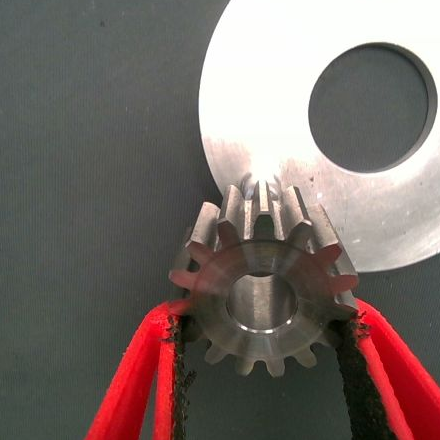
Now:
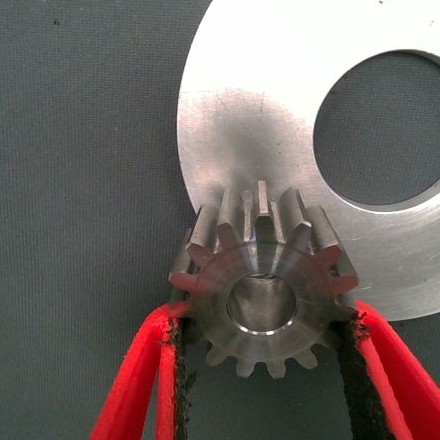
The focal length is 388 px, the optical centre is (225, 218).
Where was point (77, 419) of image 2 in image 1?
[101, 378]
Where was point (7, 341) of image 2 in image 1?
[42, 302]
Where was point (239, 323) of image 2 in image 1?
moved
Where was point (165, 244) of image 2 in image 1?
[185, 208]
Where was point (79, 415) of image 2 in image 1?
[103, 374]
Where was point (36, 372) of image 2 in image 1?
[67, 332]
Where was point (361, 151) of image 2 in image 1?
[347, 125]
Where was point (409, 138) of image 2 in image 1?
[385, 114]
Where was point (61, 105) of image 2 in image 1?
[103, 90]
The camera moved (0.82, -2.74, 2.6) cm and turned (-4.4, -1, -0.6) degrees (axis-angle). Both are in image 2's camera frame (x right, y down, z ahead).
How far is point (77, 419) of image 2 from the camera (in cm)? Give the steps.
Same point in image 1: (101, 378)
Lens distortion: small
Without the rotation = (101, 378) rotated by (4.4, 1, 0.6) degrees = (110, 342)
Shift in y = 342 - 419 = -77 px
Pixels from centre = 342 - 218 = 124 px
Depth = (focal length * move down - pixels from centre * move ahead) / shift = (388 * (-2.74) - 124 * 2.6) / (-77) = (-1063.12 - 322.4) / (-77) = -1385.52 / (-77) = 18.0 cm
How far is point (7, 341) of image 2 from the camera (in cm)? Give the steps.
Same point in image 1: (42, 302)
Lens distortion: small
Without the rotation = (42, 302) rotated by (4.4, 1, 0.6) degrees = (52, 269)
Shift in y = 269 - 341 = -72 px
Pixels from centre = 269 - 218 = 51 px
Depth = (focal length * move down - pixels from centre * move ahead) / shift = (388 * (-2.74) - 51 * 2.6) / (-72) = (-1063.12 - 132.6) / (-72) = -1195.72 / (-72) = 16.6 cm
